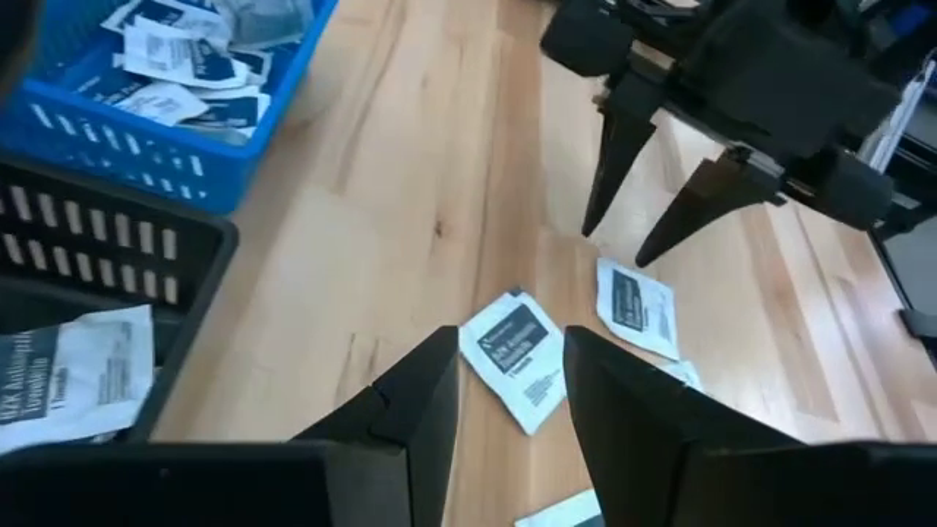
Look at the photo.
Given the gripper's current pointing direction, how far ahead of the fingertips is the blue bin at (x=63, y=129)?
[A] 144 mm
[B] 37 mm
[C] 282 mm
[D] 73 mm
[D] 73 mm
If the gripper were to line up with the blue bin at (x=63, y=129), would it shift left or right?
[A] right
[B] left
[B] left
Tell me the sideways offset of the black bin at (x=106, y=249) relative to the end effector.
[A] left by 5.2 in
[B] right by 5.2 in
[A] left by 5.2 in
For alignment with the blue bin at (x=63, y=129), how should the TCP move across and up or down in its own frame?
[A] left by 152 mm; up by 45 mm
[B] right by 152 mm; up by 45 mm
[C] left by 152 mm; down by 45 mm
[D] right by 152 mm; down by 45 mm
[A] left by 152 mm; up by 45 mm
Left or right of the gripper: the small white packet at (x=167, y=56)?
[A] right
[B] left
[B] left
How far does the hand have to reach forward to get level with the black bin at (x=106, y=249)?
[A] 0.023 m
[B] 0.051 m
[B] 0.051 m
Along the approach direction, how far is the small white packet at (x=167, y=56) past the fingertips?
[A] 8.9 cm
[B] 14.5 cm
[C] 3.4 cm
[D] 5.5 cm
[B] 14.5 cm
